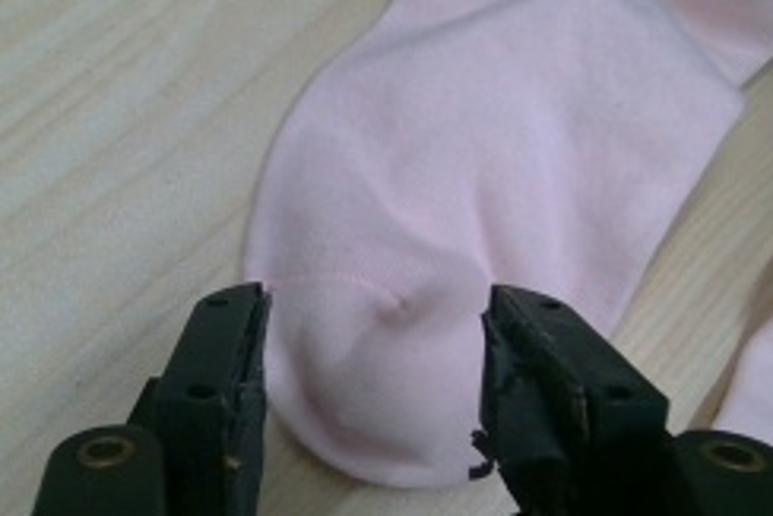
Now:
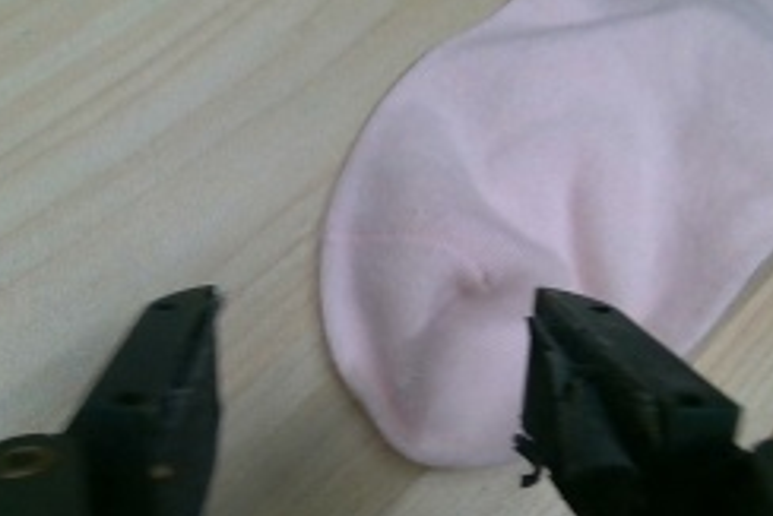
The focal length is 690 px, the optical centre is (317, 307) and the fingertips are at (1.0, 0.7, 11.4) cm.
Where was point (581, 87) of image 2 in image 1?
[469, 85]
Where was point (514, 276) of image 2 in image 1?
[430, 296]
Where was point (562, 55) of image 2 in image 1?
[446, 56]
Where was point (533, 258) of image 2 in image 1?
[447, 272]
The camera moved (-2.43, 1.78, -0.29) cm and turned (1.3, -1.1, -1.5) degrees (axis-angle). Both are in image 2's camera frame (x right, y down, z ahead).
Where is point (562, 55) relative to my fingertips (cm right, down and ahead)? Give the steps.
Same point in image 1: (446, 56)
Lens distortion: small
Without the rotation = (446, 56) rotated by (-1.3, 1.1, 1.5) degrees = (465, 76)
Shift in x = 465 - 562 = -97 px
Pixels from centre = 465 - 317 = 148 px
Depth = (focal length · move right - pixels from centre · move ahead) / shift = (690 · (-2.43) - 148 · (-0.29)) / (-97) = (-1676.7 - (-42.92)) / (-97) = -1633.78 / (-97) = 16.8 cm
Right of the camera = (x - centre x) · depth / focal length = (562 - 317) · 16.8 / 690 = 6.0 cm
Down from the camera = (y - centre y) · depth / focal length = (55 - 307) · 16.8 / 690 = -6.1 cm
From the fingertips = (right, down, depth) - fingertips = (6.0, -6.1, 16.8) - (1.0, 0.7, 11.4) = (5.0, -6.8, 5.4) cm
Between the fingers? no
